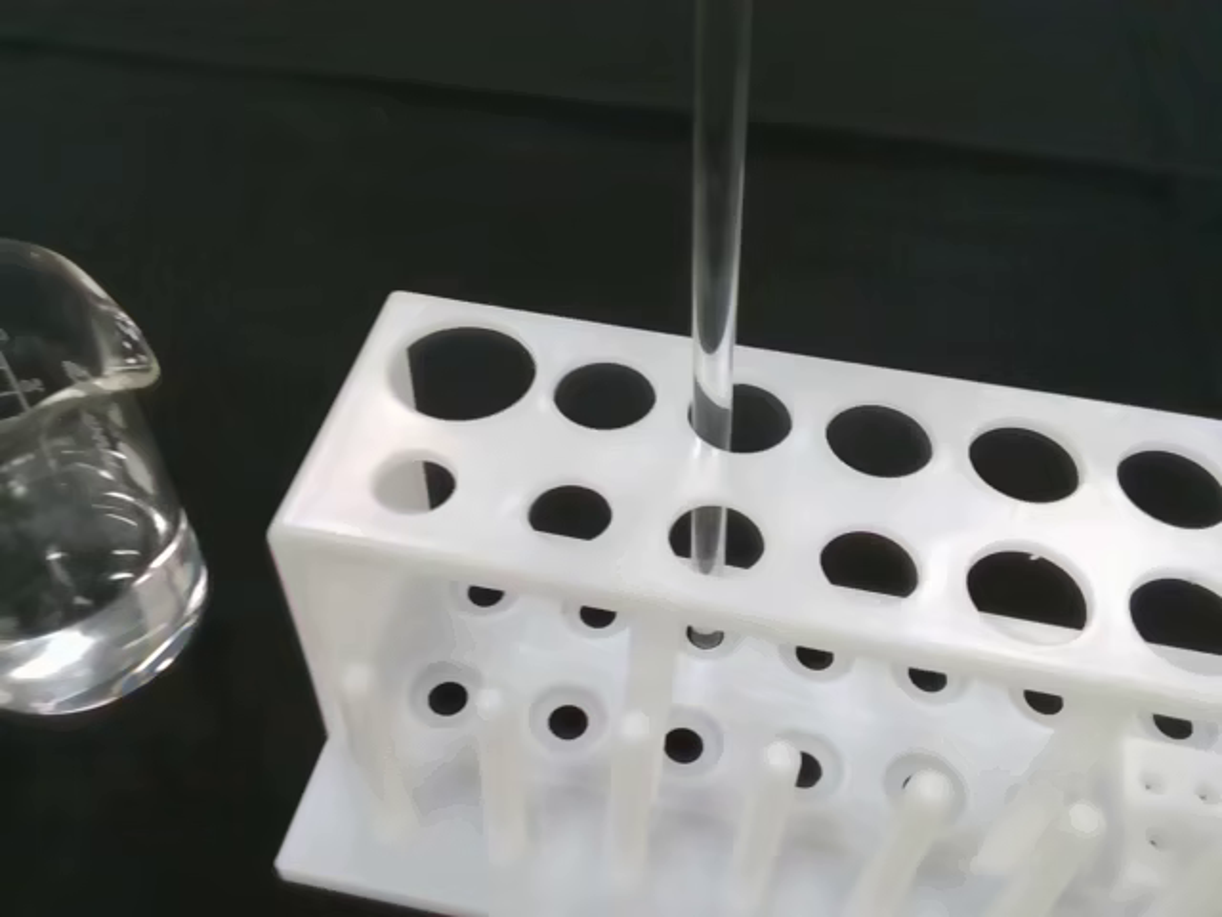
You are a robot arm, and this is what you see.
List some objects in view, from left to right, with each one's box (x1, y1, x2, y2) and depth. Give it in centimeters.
clear glass beaker: [0, 241, 206, 714], 27.1 cm
white test tube rack: [269, 294, 1222, 917], 20.4 cm

